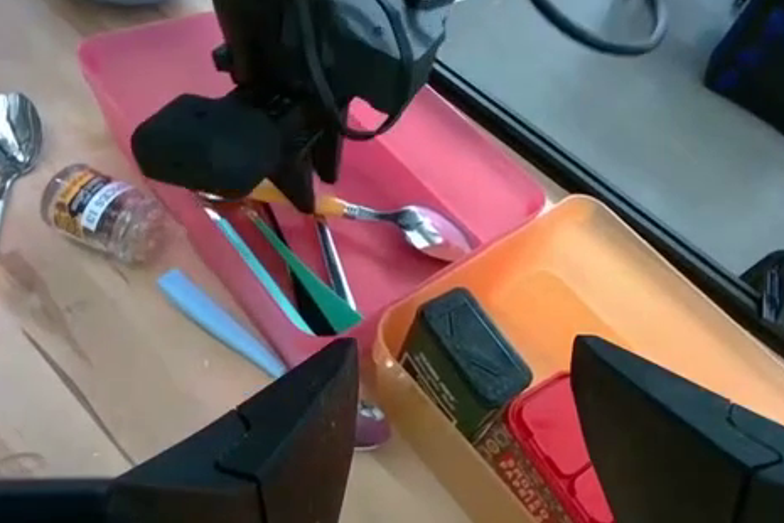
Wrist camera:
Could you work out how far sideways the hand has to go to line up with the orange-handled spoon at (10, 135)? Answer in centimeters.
27 centimeters to the left.
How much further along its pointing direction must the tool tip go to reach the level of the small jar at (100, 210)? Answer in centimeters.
19 centimeters.
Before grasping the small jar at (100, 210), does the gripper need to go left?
Yes.
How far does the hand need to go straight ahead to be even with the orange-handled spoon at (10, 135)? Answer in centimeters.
25 centimeters.
